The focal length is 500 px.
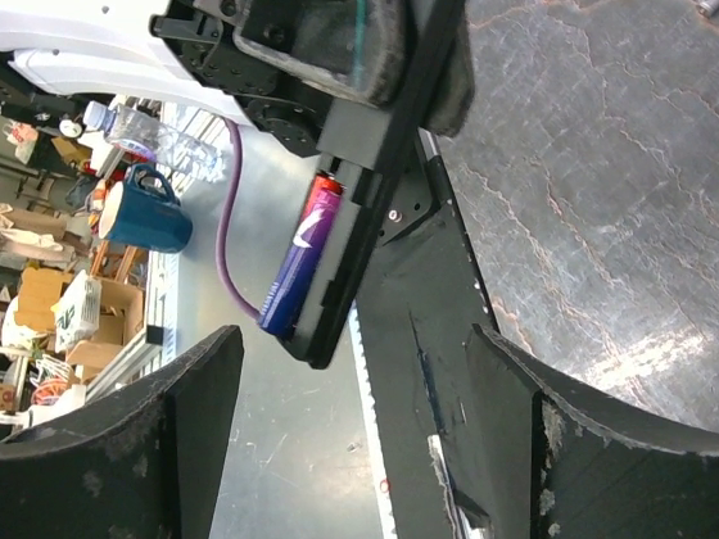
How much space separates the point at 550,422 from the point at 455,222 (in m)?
0.299

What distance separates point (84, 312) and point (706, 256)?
260.4cm

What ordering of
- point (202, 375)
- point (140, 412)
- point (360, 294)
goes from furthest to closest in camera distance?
point (360, 294) → point (202, 375) → point (140, 412)

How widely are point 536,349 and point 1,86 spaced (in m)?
0.452

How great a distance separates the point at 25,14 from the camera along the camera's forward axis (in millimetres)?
317

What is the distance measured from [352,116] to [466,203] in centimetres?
25.4

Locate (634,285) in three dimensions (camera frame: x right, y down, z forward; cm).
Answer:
(14.8, 0.9, 26.9)

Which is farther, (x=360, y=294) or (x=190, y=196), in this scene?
(x=190, y=196)

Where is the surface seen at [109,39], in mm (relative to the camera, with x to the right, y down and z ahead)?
(-160, -148, 319)

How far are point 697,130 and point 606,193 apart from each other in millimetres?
54

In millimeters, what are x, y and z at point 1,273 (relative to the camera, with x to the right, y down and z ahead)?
(-3298, 42, 4582)

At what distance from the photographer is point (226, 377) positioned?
5.17 inches

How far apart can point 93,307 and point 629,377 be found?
260.9cm

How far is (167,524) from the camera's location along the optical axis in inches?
3.55

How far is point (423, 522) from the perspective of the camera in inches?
12.68

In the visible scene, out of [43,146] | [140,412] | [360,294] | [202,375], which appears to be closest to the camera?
[140,412]

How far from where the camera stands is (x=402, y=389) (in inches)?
14.41

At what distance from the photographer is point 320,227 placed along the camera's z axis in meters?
0.134

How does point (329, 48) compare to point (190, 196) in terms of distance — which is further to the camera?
point (190, 196)

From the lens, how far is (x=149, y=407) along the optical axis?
87 millimetres

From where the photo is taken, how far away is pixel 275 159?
62.2 cm

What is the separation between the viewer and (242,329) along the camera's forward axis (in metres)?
0.567

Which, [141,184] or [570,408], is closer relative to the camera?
[570,408]
